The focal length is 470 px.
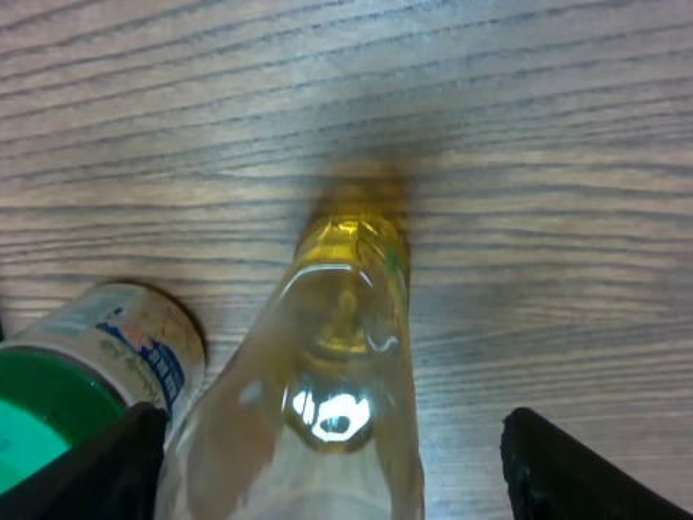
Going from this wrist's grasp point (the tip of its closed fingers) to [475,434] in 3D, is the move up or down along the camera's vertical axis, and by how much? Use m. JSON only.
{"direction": "down", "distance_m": 0.043}

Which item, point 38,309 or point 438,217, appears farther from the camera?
point 38,309

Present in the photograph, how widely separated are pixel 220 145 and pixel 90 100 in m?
0.053

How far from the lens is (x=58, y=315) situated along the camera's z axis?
0.166m

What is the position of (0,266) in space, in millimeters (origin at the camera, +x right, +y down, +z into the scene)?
(-153, 3, 205)

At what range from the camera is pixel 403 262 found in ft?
0.587

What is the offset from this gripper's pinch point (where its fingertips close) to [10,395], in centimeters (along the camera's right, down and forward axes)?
(-9.1, 0.3, 3.2)

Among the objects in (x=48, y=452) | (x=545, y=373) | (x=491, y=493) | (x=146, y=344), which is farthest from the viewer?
(x=491, y=493)

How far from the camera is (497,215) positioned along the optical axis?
0.179 meters

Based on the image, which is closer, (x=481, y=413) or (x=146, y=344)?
(x=146, y=344)

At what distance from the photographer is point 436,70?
0.165 meters

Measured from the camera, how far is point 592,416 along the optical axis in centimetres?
20.1

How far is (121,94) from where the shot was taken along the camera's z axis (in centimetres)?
17.7

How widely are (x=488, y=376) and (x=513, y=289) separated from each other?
40 millimetres

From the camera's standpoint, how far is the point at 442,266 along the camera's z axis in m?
0.187

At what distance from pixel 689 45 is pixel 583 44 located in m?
0.034

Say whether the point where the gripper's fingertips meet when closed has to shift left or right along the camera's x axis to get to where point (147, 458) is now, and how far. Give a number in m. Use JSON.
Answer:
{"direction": "left", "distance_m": 0.035}

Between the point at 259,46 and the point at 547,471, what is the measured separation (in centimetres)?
15.8

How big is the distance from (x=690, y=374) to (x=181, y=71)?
235 mm

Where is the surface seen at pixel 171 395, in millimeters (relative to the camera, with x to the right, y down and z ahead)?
(-64, 50, 171)

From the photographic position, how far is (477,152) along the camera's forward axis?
0.564 feet

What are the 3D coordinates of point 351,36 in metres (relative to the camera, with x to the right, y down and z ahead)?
(0.002, -0.079, 0.164)

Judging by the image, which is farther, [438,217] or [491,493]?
[491,493]

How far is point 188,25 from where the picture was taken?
16.8cm

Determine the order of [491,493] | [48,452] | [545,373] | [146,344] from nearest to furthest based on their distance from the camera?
[48,452]
[146,344]
[545,373]
[491,493]

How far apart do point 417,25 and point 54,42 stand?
0.135 meters

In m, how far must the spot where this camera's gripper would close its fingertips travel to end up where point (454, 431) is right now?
0.131
